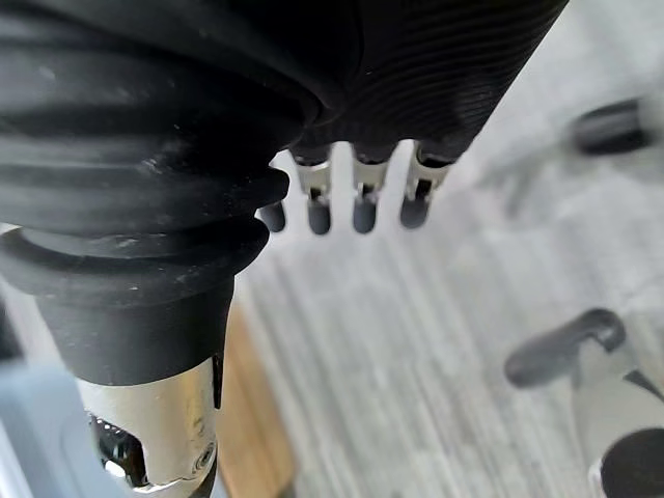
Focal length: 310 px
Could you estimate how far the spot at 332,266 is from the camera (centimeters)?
71.4cm
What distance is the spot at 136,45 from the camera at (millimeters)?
38mm
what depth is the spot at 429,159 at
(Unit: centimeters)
11.1cm
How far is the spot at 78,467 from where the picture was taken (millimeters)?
478mm
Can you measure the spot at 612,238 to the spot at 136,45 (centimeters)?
63.5cm
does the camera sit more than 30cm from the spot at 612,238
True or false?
true
